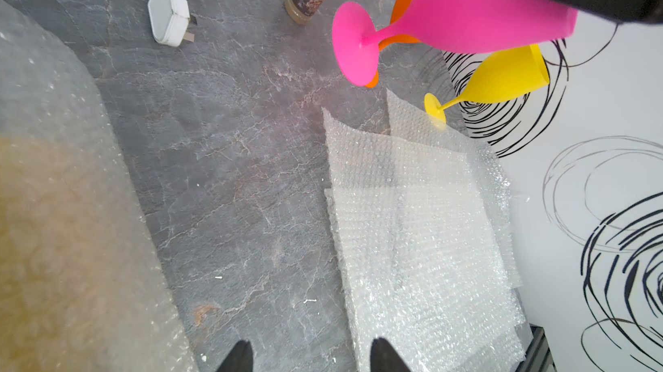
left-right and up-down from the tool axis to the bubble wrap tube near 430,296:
16.1 cm to the right / 18.9 cm down
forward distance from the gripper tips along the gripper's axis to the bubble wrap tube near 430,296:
20.5 cm
